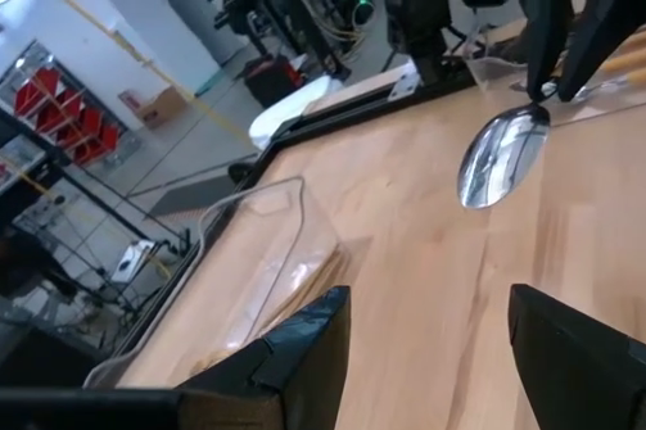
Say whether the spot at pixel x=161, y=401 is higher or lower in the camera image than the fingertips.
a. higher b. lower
b
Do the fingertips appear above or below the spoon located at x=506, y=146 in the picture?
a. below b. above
a
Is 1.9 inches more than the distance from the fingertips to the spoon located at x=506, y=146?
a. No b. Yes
a
